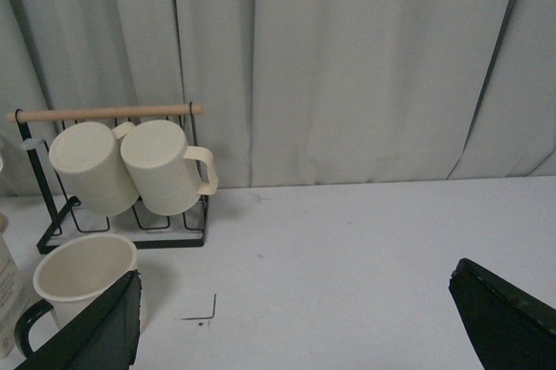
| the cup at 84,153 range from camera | 42 centimetres |
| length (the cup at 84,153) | 12 centimetres |
